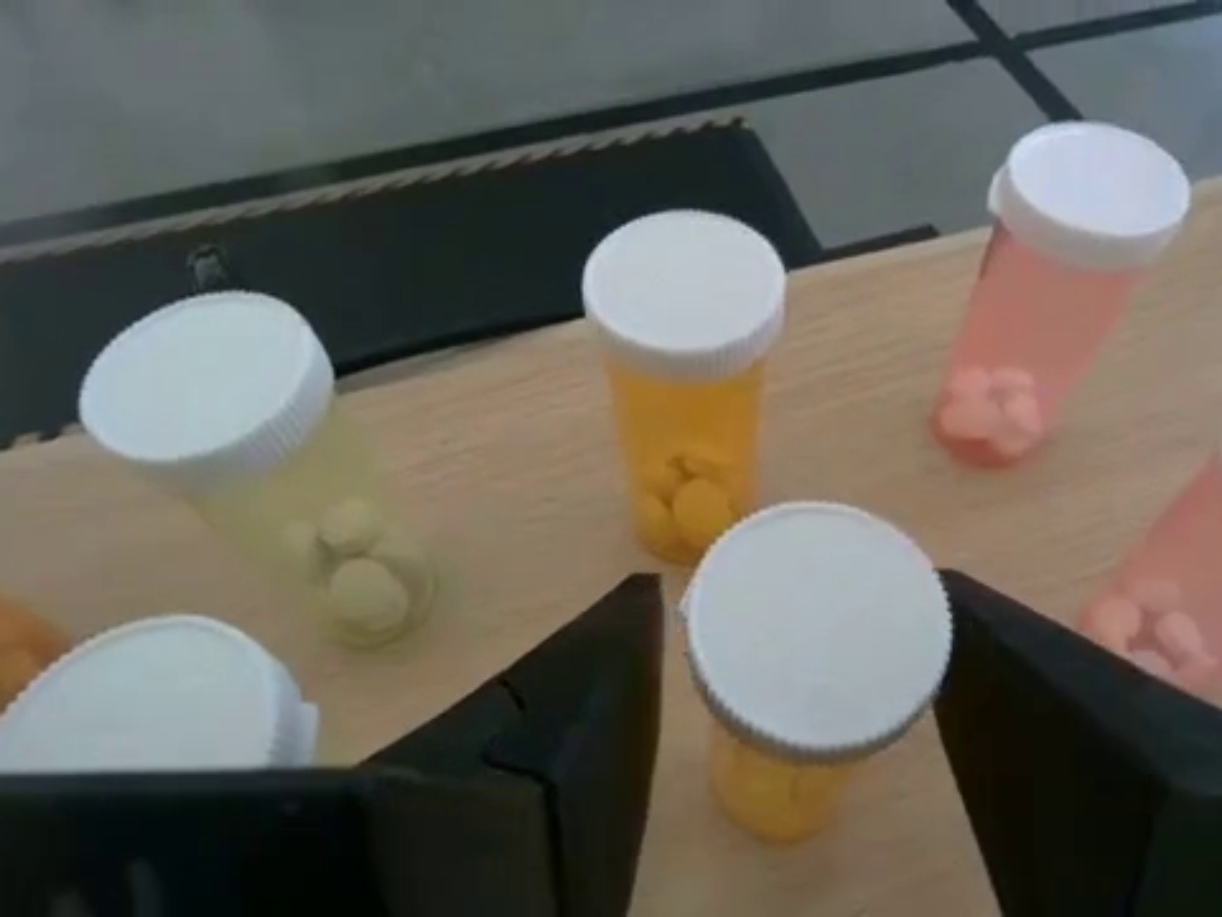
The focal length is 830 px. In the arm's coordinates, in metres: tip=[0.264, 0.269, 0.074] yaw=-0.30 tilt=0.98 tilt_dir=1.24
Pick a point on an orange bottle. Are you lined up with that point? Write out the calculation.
Orange bottle: at (813, 666)
Where the gripper would land, going straight down: (792, 610)
Gap right in the picture ≈ -0.002 m
Gap up in the picture ≈ -0.018 m
Picture right, in the arm's axes = (cos(yaw), sin(yaw)) = (cos(-0.30), sin(-0.30)) = (0.955, -0.296)
Picture up, in the arm's axes = (-sin(yaw), cos(yaw)) = (0.296, 0.955)
Move = gap right × picture right + gap up × picture up = -0.002 × (0.955, -0.296) + (-0.018) × (0.296, 0.955) = (-0.007, -0.017) m
Target = tip + move = (0.264, 0.269) + (-0.007, -0.017) = (0.257, 0.252) m
Distance to move = √((-0.007)² + (-0.017)²) = 0.018 m
Lined up (within 0.02 m)? 0.018 < 0.02, so yes
